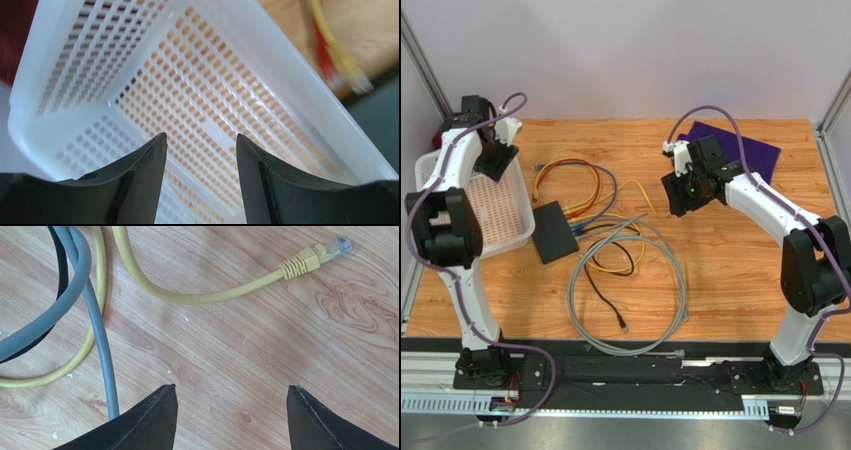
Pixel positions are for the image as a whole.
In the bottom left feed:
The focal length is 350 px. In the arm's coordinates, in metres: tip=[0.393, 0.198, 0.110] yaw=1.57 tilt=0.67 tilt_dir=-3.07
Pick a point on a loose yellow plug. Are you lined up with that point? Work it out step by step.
Loose yellow plug: pixel (317, 254)
Where the gripper would land if it went straight down: (239, 351)
Offset right in the picture ≈ 0.047 m
Offset up in the picture ≈ 0.062 m
Picture right, in the arm's axes = (cos(yaw), sin(yaw)) = (cos(1.57), sin(1.57)) = (0.001, 1.000)
Picture up, in the arm's axes = (-sin(yaw), cos(yaw)) = (-1.000, 0.001)
Move = offset right × picture right + offset up × picture up = 0.047 × (0.001, 1.000) + 0.062 × (-1.000, 0.001) = (-0.062, 0.047) m
New position = tip + move = (0.393, 0.198) + (-0.062, 0.047) = (0.331, 0.245) m
Length of the move = √((-0.062)² + 0.047²) = 0.078 m
Lined up (within 0.02 m)? 0.078 ≥ 0.02, so no
